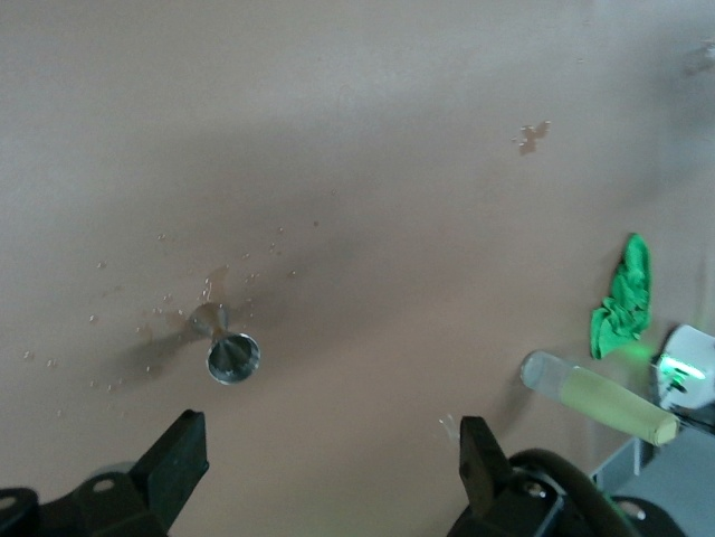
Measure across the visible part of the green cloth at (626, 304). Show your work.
Physical size ≈ 22.5 cm
Edges: (600, 358), (649, 260)
Apparent size = √((649 - 600)² + (358 - 260)²) = 110 px
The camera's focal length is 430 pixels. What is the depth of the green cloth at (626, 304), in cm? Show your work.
Distance from the camera = focal length · physical size / apparent size = 430 · 22.5 / 110 = 88.0 cm
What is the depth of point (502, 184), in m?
0.668
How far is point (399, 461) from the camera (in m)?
0.682
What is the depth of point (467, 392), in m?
0.728
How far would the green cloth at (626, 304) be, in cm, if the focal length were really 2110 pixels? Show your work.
Distance from the camera = focal length · physical size / apparent size = 2110 · 22.5 / 110 = 431.6 cm
